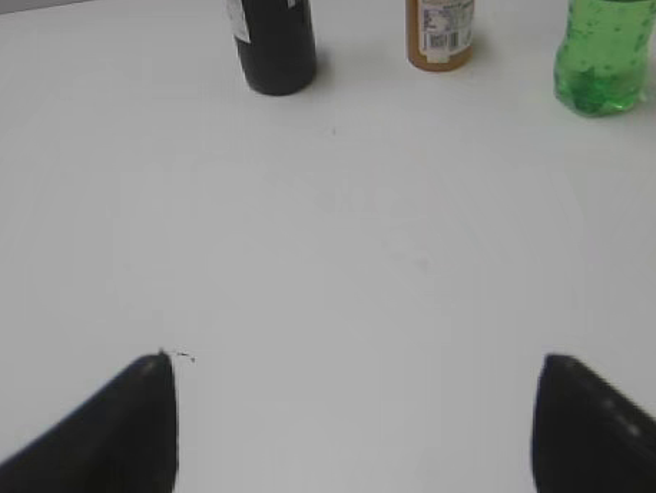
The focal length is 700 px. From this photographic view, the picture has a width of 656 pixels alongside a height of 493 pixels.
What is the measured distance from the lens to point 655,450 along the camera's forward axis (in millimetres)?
87

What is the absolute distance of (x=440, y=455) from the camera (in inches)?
14.19

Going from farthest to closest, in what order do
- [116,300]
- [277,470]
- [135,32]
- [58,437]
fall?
[135,32] > [116,300] > [277,470] > [58,437]

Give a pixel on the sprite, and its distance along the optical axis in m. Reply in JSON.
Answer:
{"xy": [615, 3], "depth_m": 0.398}

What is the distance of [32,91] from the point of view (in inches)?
23.01

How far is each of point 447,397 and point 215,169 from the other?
0.780 ft

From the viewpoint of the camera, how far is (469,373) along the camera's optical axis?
0.386m

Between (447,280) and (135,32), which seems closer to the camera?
(447,280)

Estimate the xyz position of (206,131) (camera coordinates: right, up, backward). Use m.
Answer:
(-0.092, 0.088, -0.535)

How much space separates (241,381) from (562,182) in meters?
0.245

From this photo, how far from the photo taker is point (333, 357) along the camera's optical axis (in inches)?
15.83

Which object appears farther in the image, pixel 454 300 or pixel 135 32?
pixel 135 32

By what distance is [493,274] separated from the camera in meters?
0.425

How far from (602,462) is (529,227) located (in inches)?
14.38

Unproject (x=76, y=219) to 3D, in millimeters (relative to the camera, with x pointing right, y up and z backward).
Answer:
(-172, 18, -487)

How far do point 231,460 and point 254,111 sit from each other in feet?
0.917

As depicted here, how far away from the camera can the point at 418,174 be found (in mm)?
485

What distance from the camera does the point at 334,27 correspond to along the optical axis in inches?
23.82
